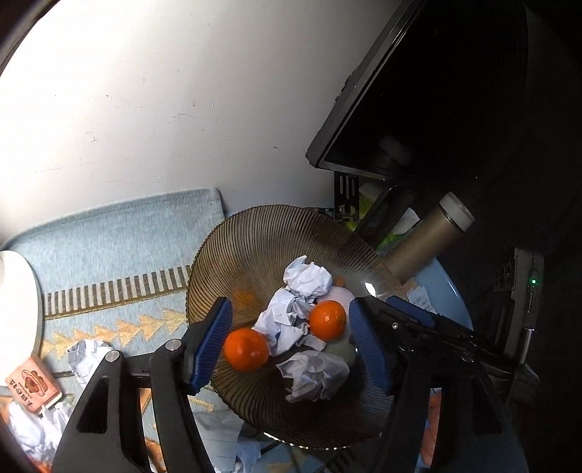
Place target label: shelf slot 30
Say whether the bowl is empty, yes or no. No
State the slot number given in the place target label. Slot 30
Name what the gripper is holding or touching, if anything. Nothing clearly held
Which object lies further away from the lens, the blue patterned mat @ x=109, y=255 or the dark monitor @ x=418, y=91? The blue patterned mat
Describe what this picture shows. A robot gripper is over a brown bowl holding orange items and crumpled white pieces, on a blue patterned cloth with a dark screen and a bronze-coloured bottle nearby.
